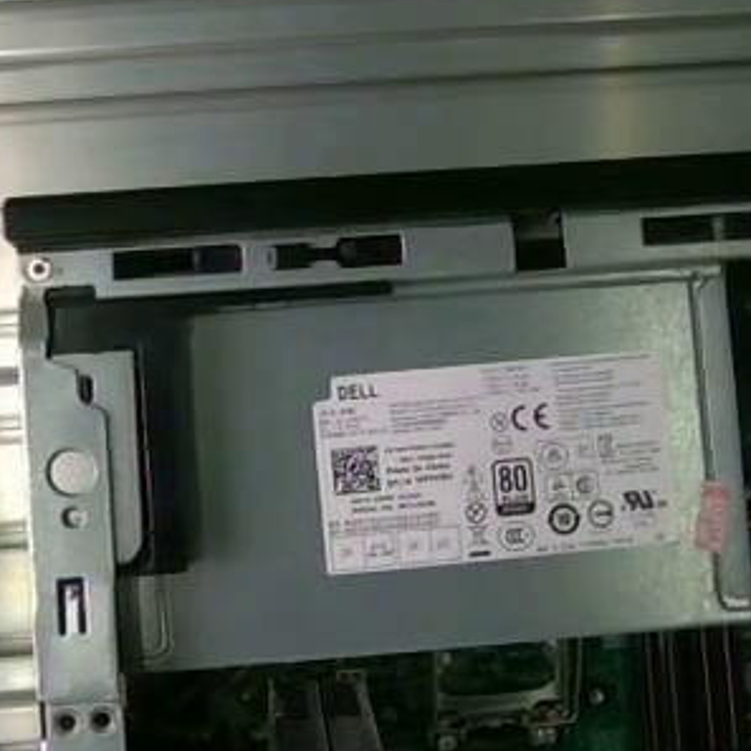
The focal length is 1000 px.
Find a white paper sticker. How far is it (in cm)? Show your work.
Pixel: (499, 461)
Endpoints: (320, 478), (665, 447)
Span in pixels = sqrt((665 - 320)**2 + (478 - 447)**2) = 346 px
Real span ~ 7.6 cm
Depth = focal length * real span / span in pixels = 1000 * 7.6 / 346 = 22.0 cm
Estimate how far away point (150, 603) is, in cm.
21.3
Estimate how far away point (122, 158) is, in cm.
37.9
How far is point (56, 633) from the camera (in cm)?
19.8
